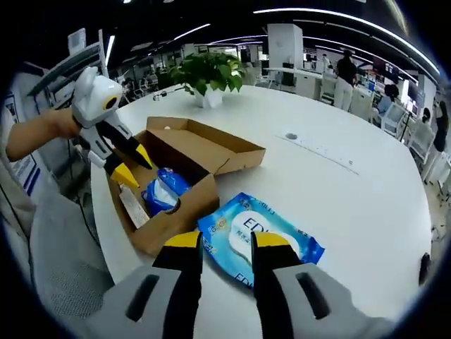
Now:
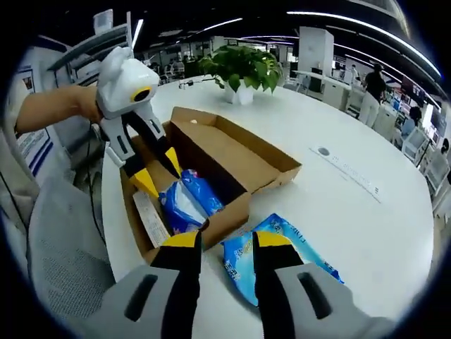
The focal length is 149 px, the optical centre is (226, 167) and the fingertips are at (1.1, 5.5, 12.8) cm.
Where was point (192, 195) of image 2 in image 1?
[169, 187]
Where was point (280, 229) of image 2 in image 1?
[249, 206]
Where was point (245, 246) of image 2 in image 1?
[217, 223]
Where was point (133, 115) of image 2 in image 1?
[105, 124]
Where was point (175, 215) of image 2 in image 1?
[155, 204]
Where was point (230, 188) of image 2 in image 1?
[198, 174]
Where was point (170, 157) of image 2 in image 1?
[140, 152]
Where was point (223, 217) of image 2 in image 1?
[192, 197]
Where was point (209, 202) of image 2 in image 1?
[183, 191]
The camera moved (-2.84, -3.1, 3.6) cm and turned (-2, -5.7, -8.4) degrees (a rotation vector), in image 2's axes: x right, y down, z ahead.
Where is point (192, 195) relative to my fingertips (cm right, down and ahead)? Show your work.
Same point in image 1: (169, 187)
Lens distortion: small
Corrected for the turn = (169, 187) rotated by (2, 5.7, 8.4) degrees = (184, 174)
Disparity in y = 174 - 195 = -21 px
Pixels from centre = 174 - 167 = 7 px
Depth = (focal length * move down - pixels from centre * move ahead) / disparity = (149 * (-3.1) - 7 * 3.6) / (-21) = (-461.9 - 25.2) / (-21) = -487.1 / (-21) = 23.2 cm
Right of the camera ≈ -5.4 cm
Down from the camera ≈ 4.6 cm
Offset = (right, down, depth) - fingertips = (-5.4, 4.6, 23.2) - (1.1, 5.5, 12.8) = (-6.5, -0.9, 10.4) cm
Between the fingers? no
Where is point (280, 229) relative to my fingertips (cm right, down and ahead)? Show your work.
Same point in image 1: (249, 206)
Lens distortion: too large to triangulate
Depth ≈ 19.8 cm
Right of the camera ≈ 8.2 cm
Down from the camera ≈ 9.4 cm
Offset = (right, down, depth) - fingertips = (8.2, 9.4, 19.8) - (1.1, 5.5, 12.8) = (7.1, 3.9, 7.0) cm
Between the fingers? no
